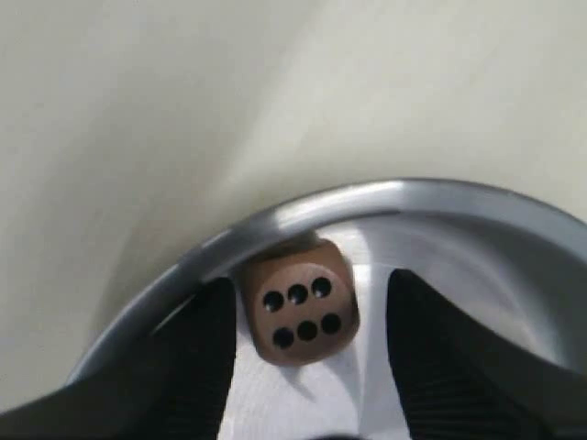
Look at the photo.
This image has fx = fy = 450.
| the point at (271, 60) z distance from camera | 13.6 cm |
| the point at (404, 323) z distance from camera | 10.1 cm |
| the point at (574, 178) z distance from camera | 15.7 cm |
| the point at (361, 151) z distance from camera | 14.4 cm |
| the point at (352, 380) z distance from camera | 14.9 cm |
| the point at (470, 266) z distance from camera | 14.6 cm |
